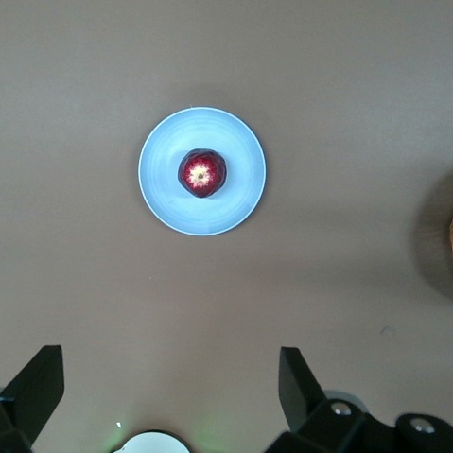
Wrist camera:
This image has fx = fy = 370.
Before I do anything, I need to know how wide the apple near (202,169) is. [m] The apple near (202,169): about 0.069 meters.
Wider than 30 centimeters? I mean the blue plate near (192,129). no
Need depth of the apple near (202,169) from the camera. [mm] The depth is 515 millimeters.
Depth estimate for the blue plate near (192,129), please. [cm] I'd say 57.9 centimeters.
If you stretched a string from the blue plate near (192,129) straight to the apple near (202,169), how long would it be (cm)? About 10.0 centimeters apart.
